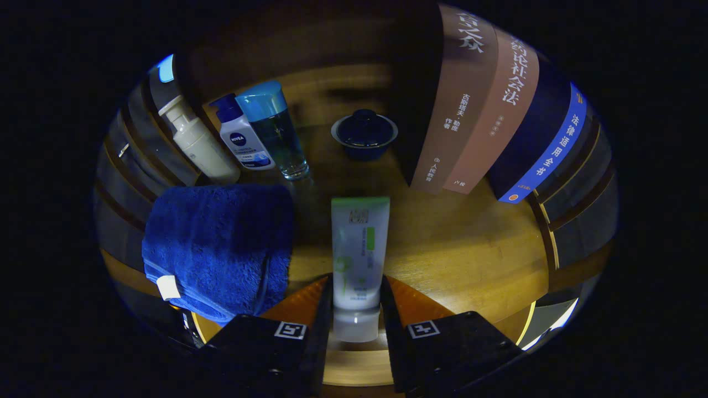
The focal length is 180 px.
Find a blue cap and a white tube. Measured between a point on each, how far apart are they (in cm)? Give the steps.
Blue cap: pixel (261, 100), depth ≈ 10.8 cm
White tube: pixel (360, 263), depth ≈ 11.5 cm
Offset in the image plane ≈ 16.5 cm
Depth offset = 11.5 - 10.8 = 0.7 cm
Distance = √(offset in the image plane² + depth offset²) = √(16.5² + 0.7²) = 16.5 cm
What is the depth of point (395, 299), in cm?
10.2
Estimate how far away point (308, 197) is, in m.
0.20
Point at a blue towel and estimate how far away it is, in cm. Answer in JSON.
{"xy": [217, 241], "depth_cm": 11.4}
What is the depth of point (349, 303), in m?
0.12
